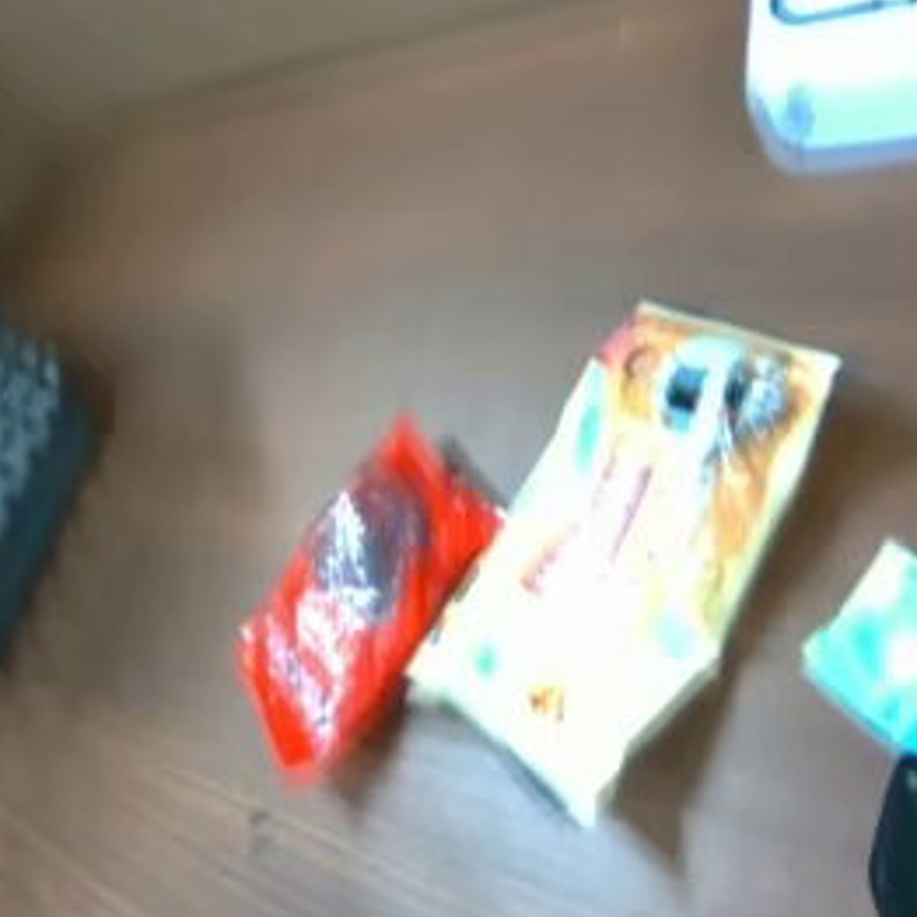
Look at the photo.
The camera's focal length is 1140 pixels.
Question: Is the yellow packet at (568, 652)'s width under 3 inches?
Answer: No

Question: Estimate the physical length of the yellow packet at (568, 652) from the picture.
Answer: Approximately 7.6 inches

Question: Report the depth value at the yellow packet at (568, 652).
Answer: Approximately 18.6 inches

